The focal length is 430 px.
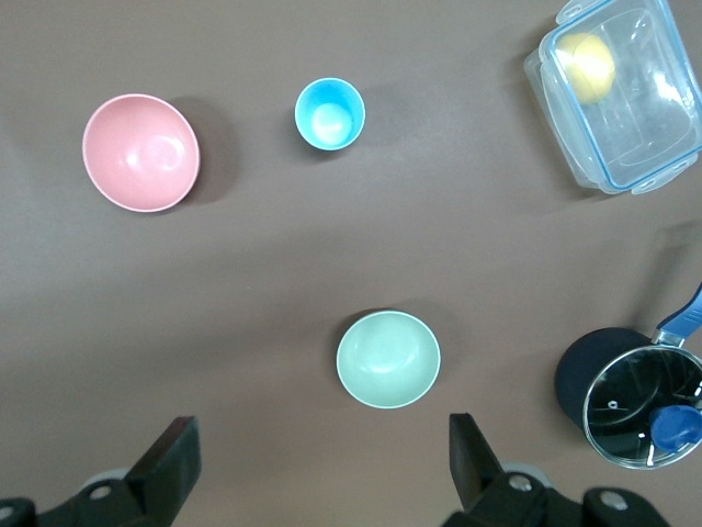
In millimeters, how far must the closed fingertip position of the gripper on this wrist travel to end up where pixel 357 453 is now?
519

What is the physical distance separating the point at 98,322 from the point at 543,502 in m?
0.63

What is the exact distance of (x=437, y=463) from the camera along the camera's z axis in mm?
638

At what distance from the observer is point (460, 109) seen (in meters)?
0.54

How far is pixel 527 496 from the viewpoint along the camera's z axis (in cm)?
9.8

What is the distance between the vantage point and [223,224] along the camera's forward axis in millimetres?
561

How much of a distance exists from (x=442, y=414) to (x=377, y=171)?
361 millimetres

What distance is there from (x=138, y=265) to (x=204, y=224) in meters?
0.11

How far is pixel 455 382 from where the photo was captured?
0.61m

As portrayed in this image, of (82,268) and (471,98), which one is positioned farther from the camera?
(82,268)

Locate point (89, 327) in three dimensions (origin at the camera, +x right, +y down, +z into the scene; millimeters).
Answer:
(-368, 87, 586)

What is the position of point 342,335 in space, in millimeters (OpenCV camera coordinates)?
(-15, 98, 595)

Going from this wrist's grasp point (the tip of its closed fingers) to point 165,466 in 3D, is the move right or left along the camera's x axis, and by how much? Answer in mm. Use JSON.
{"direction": "left", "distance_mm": 44}

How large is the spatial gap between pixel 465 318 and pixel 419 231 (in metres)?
0.14

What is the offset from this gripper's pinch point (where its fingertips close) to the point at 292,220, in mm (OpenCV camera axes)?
(-70, -119, 398)

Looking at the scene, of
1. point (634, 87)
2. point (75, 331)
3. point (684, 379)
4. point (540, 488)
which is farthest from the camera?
point (75, 331)

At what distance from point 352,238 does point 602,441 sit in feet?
1.40

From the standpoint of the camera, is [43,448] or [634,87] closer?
[634,87]

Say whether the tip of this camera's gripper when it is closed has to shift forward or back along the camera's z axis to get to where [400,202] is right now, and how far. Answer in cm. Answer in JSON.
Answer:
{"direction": "forward", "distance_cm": 39.5}

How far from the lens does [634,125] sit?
50.6 centimetres

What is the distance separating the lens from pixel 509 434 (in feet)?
2.07

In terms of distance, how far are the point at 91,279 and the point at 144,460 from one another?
0.55 m

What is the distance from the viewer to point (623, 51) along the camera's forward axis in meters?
0.49

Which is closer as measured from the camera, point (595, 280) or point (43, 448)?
point (595, 280)

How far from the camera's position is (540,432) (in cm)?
63.0

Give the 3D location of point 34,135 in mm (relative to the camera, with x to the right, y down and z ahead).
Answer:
(-406, -165, 535)

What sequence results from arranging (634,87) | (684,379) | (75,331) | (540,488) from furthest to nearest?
1. (75,331)
2. (684,379)
3. (634,87)
4. (540,488)
